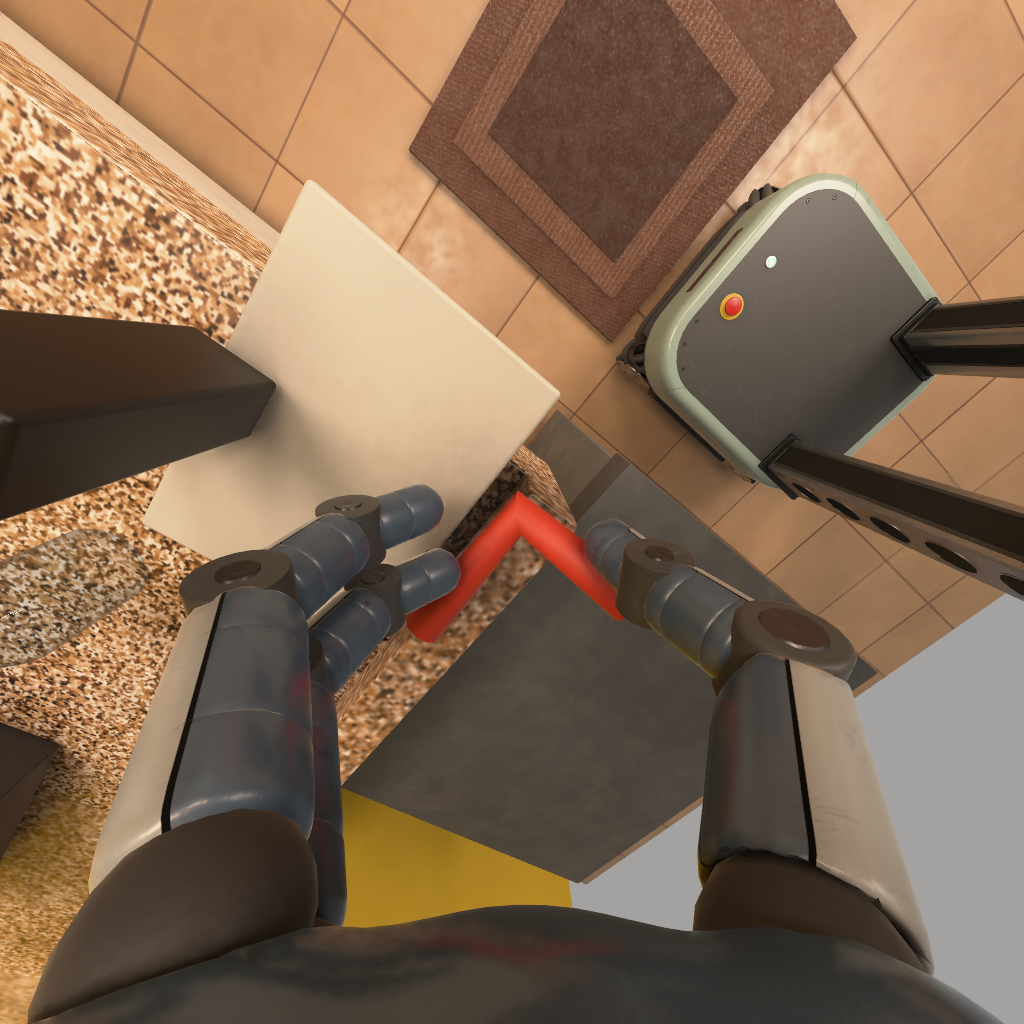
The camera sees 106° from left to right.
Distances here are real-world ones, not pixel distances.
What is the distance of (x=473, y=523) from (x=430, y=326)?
0.352 ft

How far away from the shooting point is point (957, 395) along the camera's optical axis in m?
1.12

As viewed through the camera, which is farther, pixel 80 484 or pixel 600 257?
pixel 600 257

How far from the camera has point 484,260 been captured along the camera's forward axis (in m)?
0.94

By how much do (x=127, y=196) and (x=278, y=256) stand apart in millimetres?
96

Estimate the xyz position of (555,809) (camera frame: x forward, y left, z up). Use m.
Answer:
(0.728, -0.083, -0.567)

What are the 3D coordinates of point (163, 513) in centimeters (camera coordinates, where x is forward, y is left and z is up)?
(14.8, 13.5, -0.1)

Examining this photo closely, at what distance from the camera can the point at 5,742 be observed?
244 mm

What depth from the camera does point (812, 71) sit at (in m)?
0.82

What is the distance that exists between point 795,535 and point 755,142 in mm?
1081

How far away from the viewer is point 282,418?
137 mm

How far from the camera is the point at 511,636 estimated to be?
56.6cm

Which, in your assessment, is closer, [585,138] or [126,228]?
[126,228]

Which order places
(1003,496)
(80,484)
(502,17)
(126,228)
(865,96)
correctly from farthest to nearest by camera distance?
(1003,496), (865,96), (502,17), (126,228), (80,484)

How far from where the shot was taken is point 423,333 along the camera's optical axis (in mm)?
128

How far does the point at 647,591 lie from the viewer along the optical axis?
99 millimetres

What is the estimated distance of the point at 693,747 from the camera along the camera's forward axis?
26.68 inches

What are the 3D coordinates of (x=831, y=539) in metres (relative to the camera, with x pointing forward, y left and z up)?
(1.293, -1.080, -0.093)

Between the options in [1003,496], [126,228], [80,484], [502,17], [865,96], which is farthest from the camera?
[1003,496]

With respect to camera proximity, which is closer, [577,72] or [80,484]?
[80,484]

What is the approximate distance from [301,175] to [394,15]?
35.4 centimetres

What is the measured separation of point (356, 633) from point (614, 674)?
0.59m

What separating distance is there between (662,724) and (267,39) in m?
1.53
